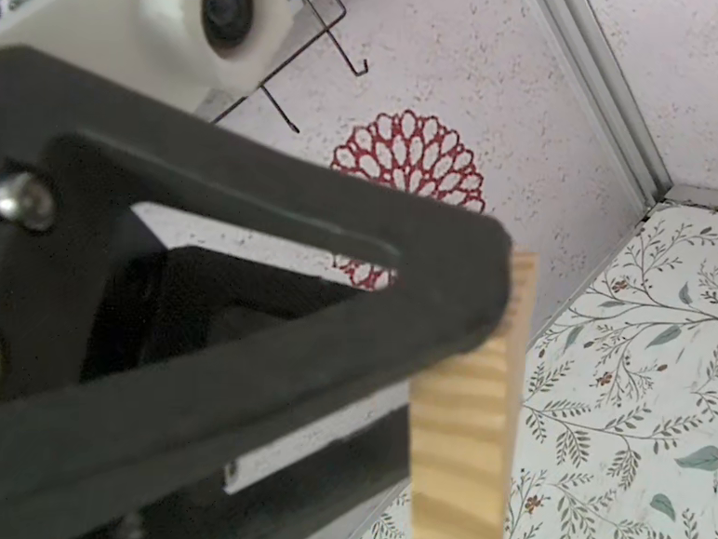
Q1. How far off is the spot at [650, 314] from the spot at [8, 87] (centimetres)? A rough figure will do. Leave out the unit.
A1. 52

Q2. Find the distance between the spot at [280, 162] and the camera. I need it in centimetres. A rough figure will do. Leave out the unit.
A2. 9

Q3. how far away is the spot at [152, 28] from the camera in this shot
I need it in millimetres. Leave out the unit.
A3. 151

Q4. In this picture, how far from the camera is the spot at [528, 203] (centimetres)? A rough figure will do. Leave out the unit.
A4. 65

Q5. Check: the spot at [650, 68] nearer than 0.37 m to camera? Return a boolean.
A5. false

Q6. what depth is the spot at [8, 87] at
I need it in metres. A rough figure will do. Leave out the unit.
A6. 0.10

